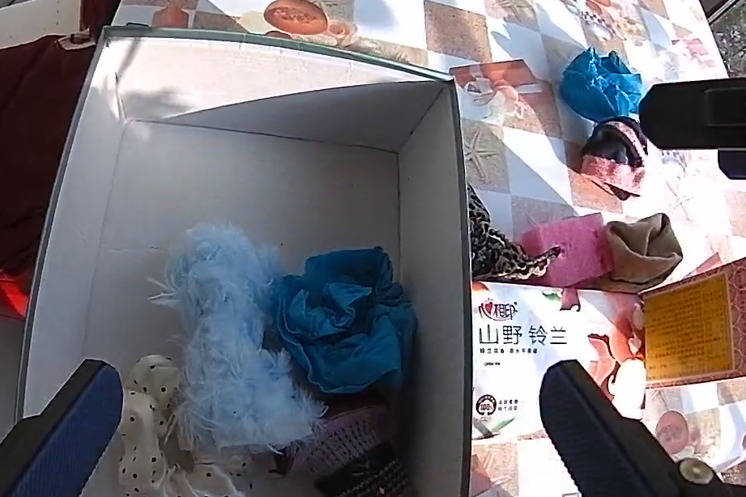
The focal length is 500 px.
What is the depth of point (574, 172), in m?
0.408
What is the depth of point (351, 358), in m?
0.255
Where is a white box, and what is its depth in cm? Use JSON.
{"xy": [428, 238], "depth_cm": 29.3}
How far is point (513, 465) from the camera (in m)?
0.308
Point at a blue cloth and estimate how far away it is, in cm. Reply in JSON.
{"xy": [347, 323], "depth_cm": 26.4}
